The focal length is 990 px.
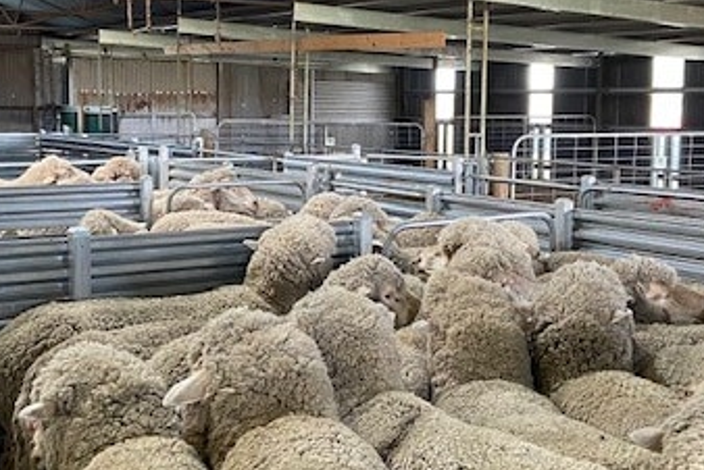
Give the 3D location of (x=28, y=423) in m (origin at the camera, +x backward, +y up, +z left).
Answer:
(-3.54, -0.68, 1.18)

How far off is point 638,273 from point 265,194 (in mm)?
6417

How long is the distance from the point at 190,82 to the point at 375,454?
86.4 feet

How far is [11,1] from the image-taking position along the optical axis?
25563mm

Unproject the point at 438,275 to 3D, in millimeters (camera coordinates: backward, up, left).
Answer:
(-4759, -197, -416)

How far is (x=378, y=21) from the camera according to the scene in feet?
51.9

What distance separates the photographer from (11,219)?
6.87 m

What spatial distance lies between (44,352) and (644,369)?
103 inches

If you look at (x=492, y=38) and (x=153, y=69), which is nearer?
(x=492, y=38)

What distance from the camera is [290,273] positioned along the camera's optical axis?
5062 millimetres

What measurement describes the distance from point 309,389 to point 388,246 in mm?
2878

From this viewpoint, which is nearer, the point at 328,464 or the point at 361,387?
the point at 328,464

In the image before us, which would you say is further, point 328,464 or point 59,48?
point 59,48

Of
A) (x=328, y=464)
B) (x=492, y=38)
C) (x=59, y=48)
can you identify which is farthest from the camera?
(x=59, y=48)

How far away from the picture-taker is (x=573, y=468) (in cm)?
270

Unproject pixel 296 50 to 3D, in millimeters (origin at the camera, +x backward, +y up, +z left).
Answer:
(-15433, 2871, 863)

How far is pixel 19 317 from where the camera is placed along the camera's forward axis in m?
4.39

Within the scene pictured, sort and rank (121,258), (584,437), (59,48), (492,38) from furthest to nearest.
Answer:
(59,48) → (492,38) → (121,258) → (584,437)

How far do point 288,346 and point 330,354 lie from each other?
1.34 ft

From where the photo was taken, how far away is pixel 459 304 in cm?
447

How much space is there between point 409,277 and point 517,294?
2.49 ft

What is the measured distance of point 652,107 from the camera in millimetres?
25801

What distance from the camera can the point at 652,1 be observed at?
14371 mm
